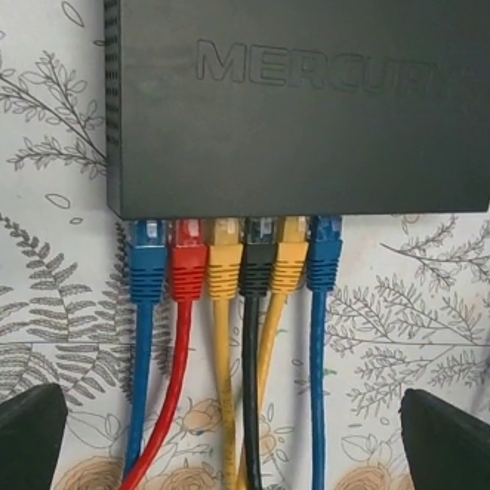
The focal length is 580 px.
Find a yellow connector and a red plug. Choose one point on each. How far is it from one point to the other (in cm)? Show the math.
Yellow connector: at (225, 249), depth ~ 21.5 cm
Red plug: at (185, 245), depth ~ 20.9 cm
Offset across the image ~ 1.4 cm
Depth offset = 21.5 - 20.9 = 0.6 cm
Straight-line distance = sqrt(offset across the image**2 + depth offset**2) = sqrt(1.4**2 + 0.6**2) = 1.5 cm
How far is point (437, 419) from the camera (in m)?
0.124
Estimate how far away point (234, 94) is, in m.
0.186
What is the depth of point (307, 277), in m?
0.241
